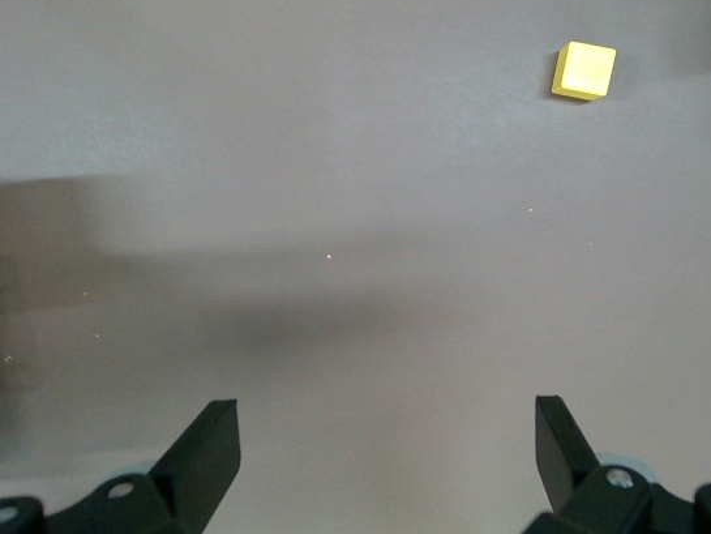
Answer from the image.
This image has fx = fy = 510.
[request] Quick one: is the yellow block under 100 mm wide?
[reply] Yes
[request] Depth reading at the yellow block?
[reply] It's roughly 518 mm from the lens.
